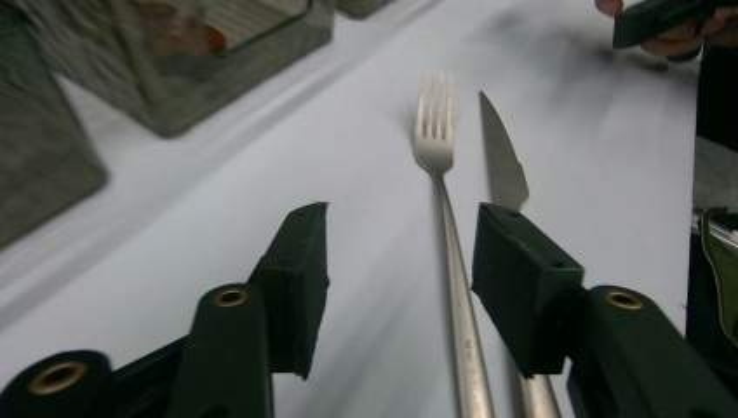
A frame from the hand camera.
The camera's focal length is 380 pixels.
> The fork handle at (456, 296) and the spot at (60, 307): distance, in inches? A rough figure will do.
6 in
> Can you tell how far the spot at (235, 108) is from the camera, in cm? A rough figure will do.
22 cm
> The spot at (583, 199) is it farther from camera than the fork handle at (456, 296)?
Yep
